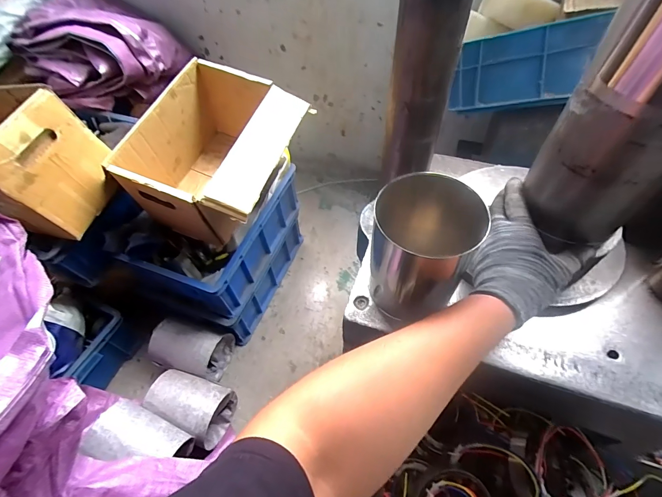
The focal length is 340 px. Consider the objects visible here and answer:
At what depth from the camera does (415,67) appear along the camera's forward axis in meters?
0.34

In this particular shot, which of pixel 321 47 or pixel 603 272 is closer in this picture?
pixel 603 272

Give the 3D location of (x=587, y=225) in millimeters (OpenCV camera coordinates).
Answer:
(300, -27, 398)

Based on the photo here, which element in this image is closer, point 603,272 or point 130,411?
point 603,272

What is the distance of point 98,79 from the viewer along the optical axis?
2.756 ft

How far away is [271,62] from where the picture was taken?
3.554 ft

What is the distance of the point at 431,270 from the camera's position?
0.40 m

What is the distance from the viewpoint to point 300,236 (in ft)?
3.61

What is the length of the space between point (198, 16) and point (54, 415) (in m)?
1.08

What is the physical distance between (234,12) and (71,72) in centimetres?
47.5

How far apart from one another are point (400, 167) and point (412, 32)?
16.5 cm

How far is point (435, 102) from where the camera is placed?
370 millimetres

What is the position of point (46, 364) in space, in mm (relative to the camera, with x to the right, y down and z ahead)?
(-348, 142, 416)

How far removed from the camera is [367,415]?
27.2cm

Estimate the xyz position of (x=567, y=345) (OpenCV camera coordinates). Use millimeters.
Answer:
(308, 127, 443)

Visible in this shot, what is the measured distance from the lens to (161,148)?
0.73 meters

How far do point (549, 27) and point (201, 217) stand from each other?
2.245 ft

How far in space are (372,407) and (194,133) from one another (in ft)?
2.50

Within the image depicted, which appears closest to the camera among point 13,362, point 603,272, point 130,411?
point 13,362

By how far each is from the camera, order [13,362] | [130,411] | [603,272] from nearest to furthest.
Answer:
[13,362] < [603,272] < [130,411]

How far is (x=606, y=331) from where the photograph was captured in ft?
1.48

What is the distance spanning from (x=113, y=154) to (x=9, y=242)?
0.22 metres

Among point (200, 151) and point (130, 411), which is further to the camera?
point (200, 151)
